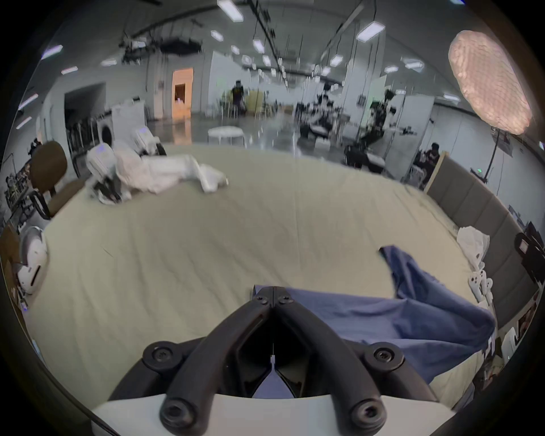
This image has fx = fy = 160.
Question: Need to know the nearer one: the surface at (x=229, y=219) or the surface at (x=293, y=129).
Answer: The surface at (x=229, y=219).

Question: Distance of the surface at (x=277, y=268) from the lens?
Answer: Approximately 0.26 meters.

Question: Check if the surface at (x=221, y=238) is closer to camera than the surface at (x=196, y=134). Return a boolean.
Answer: True

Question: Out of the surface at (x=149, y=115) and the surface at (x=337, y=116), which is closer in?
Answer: The surface at (x=337, y=116).

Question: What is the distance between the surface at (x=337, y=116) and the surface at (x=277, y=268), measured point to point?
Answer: Approximately 4.18 meters.

